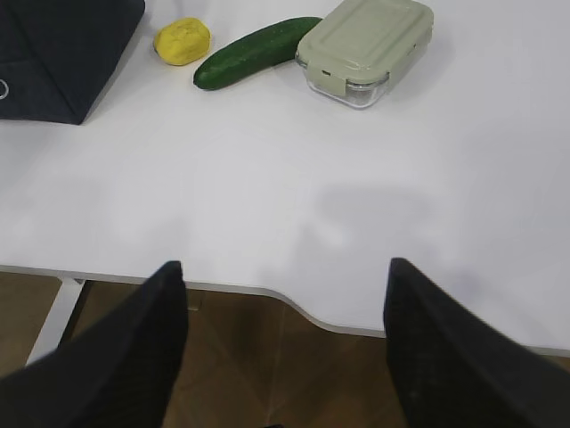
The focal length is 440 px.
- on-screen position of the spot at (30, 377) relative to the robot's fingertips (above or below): below
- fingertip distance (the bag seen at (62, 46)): 43.7 centimeters
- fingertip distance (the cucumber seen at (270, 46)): 42.1 centimeters
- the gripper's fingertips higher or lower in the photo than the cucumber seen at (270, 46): lower
